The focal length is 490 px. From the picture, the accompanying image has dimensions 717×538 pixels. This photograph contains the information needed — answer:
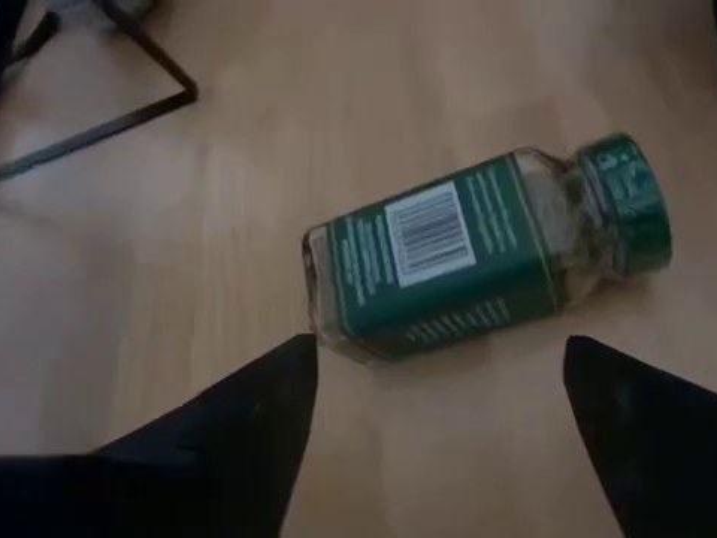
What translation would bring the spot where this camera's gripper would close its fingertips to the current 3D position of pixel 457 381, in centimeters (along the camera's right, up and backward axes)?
(1.5, -1.9, -5.6)

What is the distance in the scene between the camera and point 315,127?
0.792 feet

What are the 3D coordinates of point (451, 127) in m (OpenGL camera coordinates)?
(0.041, 0.061, -0.207)

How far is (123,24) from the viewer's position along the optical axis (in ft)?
0.815

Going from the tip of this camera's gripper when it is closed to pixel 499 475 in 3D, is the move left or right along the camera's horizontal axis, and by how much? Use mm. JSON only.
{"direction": "right", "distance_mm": 25}

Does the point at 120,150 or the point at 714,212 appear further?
the point at 120,150

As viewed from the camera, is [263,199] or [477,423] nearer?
[477,423]

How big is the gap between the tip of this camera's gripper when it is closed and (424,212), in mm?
51

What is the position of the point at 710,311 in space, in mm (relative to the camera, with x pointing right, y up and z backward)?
(108, -13, -139)

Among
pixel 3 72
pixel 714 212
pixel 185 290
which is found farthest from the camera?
pixel 3 72

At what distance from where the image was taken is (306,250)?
0.162 meters

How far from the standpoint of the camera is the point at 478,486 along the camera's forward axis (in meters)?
0.149

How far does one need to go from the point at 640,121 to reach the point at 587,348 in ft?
0.397

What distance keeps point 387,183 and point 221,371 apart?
107 mm

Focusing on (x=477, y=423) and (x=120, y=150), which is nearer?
(x=477, y=423)

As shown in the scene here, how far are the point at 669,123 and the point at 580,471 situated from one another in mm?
127

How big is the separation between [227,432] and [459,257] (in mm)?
86

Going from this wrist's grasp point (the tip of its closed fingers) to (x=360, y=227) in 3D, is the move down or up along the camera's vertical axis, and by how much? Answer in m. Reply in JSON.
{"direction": "up", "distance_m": 0.033}

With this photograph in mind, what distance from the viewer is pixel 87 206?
0.971 feet

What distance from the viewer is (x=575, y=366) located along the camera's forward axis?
0.098 metres

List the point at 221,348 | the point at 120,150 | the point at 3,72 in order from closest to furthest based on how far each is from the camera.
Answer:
the point at 221,348 → the point at 120,150 → the point at 3,72

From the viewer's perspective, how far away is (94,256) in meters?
0.275

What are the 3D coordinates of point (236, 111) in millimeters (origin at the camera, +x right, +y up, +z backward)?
(-66, 86, -272)

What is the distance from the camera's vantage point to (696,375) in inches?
5.30

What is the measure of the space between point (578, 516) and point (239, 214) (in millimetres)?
189

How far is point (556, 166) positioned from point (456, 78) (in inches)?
3.94

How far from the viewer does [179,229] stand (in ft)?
0.833
